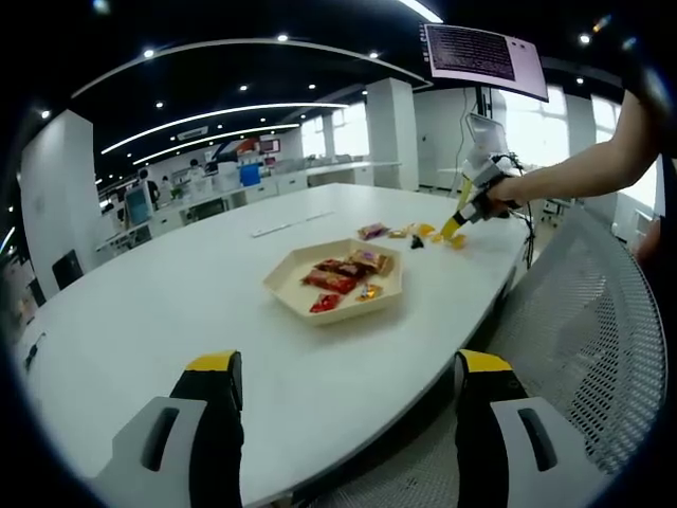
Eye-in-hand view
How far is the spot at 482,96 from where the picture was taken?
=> about 0.71 m
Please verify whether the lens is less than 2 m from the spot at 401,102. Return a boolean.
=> false
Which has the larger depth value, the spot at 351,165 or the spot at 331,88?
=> the spot at 331,88
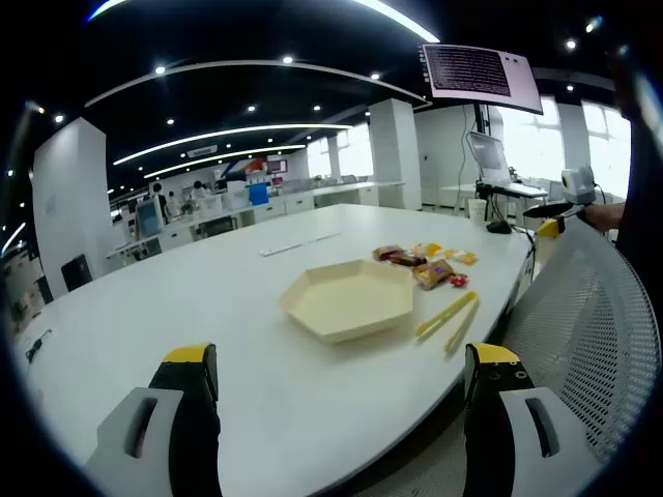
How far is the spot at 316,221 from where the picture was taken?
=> about 1.02 m
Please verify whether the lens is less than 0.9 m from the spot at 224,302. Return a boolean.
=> true
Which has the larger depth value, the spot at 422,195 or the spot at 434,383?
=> the spot at 422,195
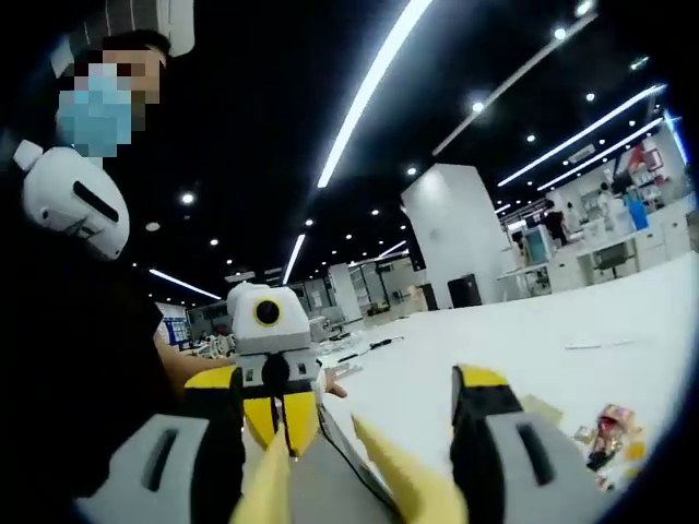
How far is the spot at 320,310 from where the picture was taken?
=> about 5.48 m
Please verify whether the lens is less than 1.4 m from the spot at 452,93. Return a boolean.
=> false
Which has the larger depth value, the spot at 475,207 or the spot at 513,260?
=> the spot at 475,207
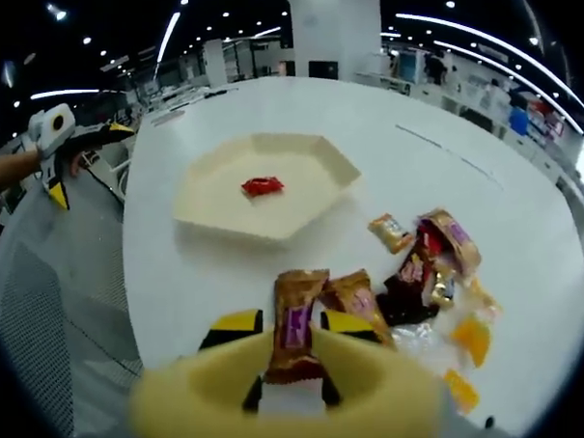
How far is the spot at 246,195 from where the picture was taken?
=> about 0.23 m
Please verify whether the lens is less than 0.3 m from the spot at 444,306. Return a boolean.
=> true
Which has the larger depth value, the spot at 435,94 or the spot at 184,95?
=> the spot at 435,94
